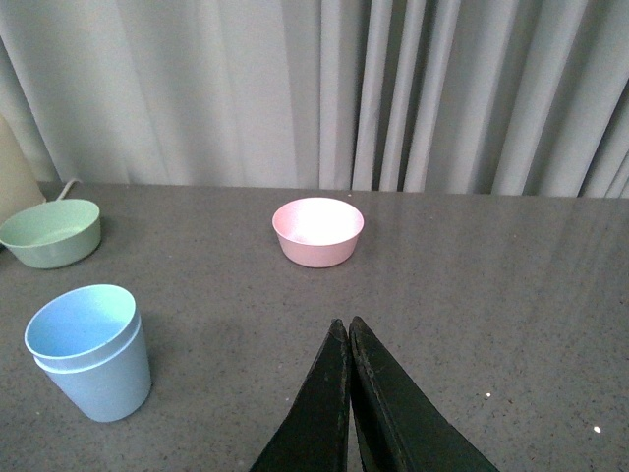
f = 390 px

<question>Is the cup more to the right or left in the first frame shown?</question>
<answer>Left.</answer>
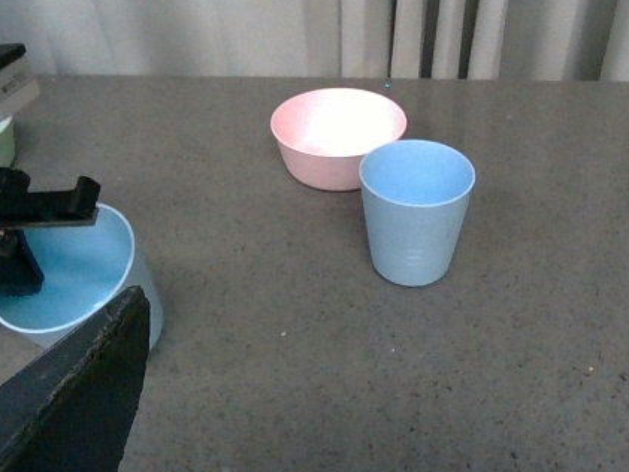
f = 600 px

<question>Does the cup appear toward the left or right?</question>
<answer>Right.</answer>
